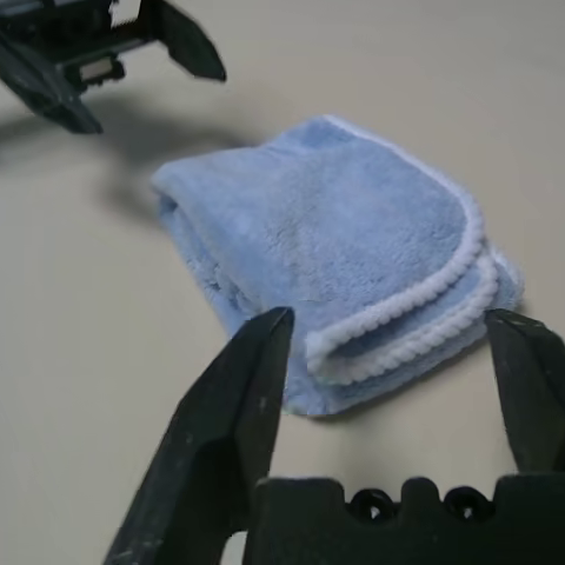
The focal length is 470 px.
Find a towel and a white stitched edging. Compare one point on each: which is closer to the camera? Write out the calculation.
Towel: at (323, 220), depth ≈ 20.8 cm
White stitched edging: at (323, 341), depth ≈ 16.7 cm
Compare the depths: 16.7 < 20.8
Closer: white stitched edging
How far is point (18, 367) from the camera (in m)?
0.20
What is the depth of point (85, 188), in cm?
29.5
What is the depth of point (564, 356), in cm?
9.3
